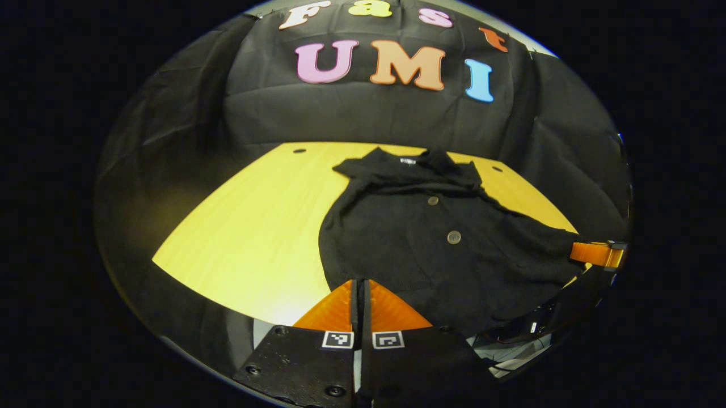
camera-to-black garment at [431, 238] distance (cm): 26.7
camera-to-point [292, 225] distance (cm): 27.8
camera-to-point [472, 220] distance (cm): 30.7
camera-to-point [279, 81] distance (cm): 57.7
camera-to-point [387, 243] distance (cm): 25.9
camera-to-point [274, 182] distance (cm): 40.8
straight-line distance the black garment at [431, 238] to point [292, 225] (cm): 22.6
